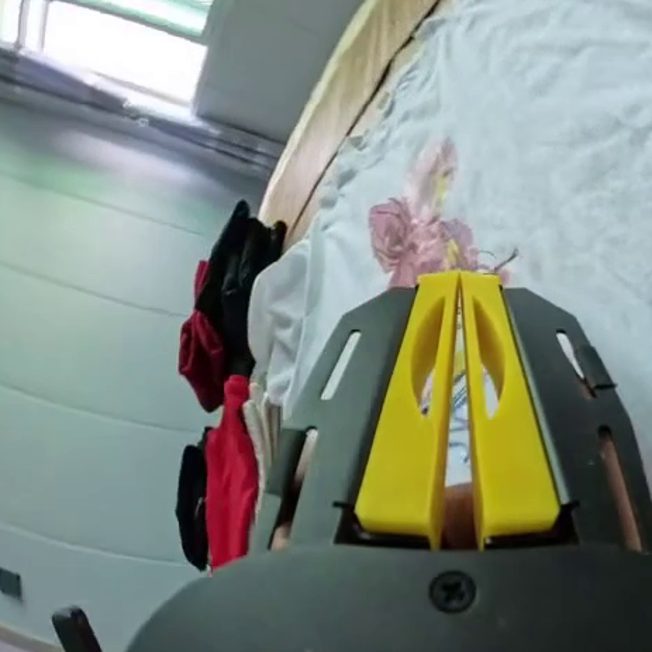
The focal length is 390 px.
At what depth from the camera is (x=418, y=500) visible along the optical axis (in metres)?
0.064

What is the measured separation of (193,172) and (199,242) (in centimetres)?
59.9

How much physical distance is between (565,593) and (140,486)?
3200 mm

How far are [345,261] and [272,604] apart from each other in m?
0.573

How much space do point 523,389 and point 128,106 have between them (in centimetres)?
352.0

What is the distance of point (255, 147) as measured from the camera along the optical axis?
10.405 ft

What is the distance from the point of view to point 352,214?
0.629 meters

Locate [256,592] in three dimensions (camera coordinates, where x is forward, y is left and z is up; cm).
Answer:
(5.3, 1.3, -3.9)

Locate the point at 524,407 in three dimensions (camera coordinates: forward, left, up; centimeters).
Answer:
(7.1, -3.9, -1.7)

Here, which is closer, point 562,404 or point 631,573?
point 631,573

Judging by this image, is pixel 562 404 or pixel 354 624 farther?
pixel 562 404

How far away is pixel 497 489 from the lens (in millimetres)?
61

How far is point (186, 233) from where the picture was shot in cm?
317.8

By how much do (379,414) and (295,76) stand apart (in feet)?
10.352

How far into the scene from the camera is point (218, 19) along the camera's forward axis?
7.423 feet

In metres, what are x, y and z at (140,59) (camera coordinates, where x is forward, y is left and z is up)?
(2.523, 1.566, 1.885)

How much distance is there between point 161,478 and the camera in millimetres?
2732

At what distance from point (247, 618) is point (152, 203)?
346.9 cm

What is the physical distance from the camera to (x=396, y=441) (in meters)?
0.074

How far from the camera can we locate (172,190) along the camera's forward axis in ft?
10.241
